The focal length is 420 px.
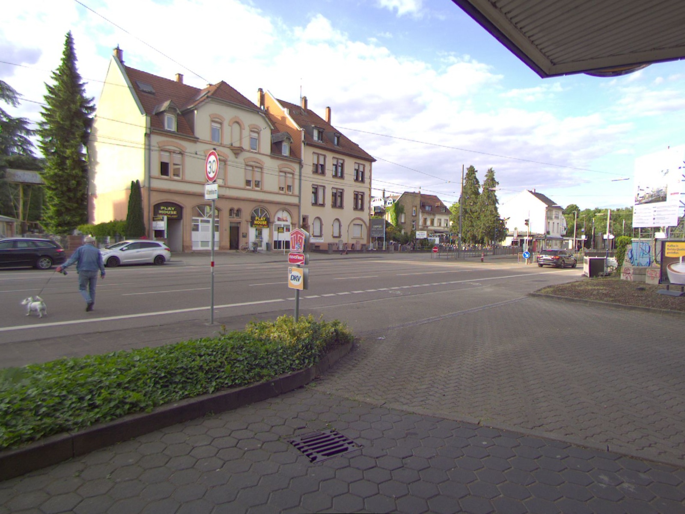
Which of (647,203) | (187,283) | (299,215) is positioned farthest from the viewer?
(299,215)

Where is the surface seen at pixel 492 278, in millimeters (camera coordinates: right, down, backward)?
(7281, 985, -20246)

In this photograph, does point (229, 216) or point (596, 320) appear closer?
point (596, 320)

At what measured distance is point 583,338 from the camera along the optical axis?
711 cm

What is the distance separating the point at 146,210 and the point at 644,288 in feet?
106

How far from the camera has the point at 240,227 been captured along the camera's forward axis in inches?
1561

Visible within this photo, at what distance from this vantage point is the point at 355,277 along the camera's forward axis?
1853 centimetres

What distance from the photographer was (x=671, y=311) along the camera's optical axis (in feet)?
30.2

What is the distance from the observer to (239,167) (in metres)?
39.3

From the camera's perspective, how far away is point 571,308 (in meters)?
10.5

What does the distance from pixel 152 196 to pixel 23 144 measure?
2325 inches

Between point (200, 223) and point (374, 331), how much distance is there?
3188cm

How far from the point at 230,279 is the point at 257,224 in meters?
25.4

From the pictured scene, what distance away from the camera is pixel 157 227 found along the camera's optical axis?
38.1m

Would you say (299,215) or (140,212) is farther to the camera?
(299,215)

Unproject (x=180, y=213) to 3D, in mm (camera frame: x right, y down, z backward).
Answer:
(-13463, -3470, -35411)

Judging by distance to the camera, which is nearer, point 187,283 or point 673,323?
point 673,323

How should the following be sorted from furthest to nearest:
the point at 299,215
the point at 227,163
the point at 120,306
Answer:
the point at 299,215, the point at 227,163, the point at 120,306

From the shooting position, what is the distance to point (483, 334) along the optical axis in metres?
7.62

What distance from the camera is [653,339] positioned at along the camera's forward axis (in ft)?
22.6

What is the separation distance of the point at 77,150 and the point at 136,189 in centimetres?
1206

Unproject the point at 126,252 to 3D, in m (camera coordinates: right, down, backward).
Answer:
(-12.52, -0.24, -24.83)

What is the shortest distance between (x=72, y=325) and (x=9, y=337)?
1.07m
